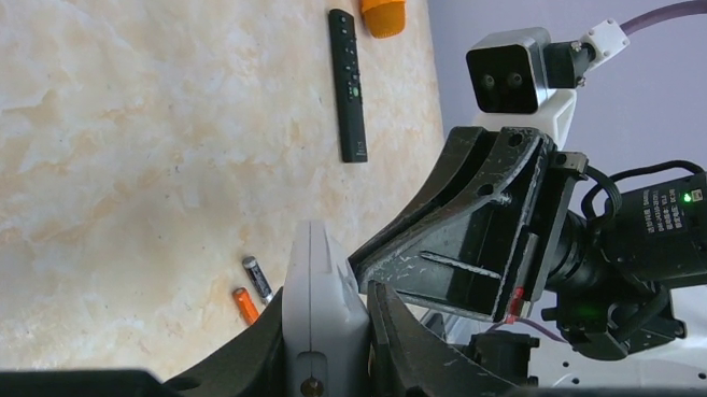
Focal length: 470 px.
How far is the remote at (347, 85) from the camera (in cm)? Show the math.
Physical size ~ 14.9 cm
Opposite edges: (340, 10), (355, 161)
Size in the image = sqrt((355 - 340)**2 + (161 - 10)**2) = 152 px
Depth = focal length * physical size / size in the image = 470 * 14.9 / 152 = 46.1 cm
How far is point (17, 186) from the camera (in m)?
0.214
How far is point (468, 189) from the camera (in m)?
0.231
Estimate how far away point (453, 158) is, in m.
0.251
